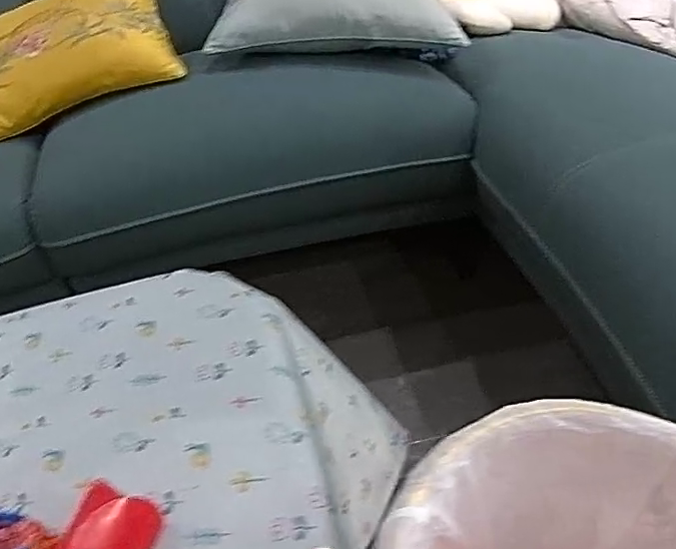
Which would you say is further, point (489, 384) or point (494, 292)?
point (494, 292)

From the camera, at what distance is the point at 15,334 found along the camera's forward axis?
0.460m

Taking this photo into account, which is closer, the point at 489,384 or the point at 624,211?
the point at 624,211

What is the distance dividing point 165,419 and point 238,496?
8.0 cm

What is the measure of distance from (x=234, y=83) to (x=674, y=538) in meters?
0.864

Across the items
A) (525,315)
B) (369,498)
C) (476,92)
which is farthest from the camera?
(525,315)

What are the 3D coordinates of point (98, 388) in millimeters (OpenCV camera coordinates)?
(-166, 77, 404)

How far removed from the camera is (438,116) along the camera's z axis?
3.085 ft

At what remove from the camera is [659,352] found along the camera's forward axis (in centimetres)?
56.9

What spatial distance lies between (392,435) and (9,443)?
36.1 cm

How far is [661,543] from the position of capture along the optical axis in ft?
1.133

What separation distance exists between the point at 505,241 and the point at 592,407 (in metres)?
0.631

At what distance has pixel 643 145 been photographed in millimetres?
762

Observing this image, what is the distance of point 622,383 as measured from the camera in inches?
24.85

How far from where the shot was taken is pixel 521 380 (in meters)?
0.998

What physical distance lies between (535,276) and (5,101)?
2.933 ft

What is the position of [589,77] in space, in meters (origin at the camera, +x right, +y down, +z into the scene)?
(0.440, -0.349, 0.969)

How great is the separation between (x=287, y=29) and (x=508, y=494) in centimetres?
84.2

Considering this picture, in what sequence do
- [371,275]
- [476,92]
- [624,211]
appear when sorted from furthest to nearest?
[371,275] > [476,92] > [624,211]

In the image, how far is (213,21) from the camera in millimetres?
1227

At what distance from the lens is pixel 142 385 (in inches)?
15.89

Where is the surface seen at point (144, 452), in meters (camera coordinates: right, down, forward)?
(-0.118, 0.108, 0.356)

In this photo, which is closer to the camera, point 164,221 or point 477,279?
point 164,221
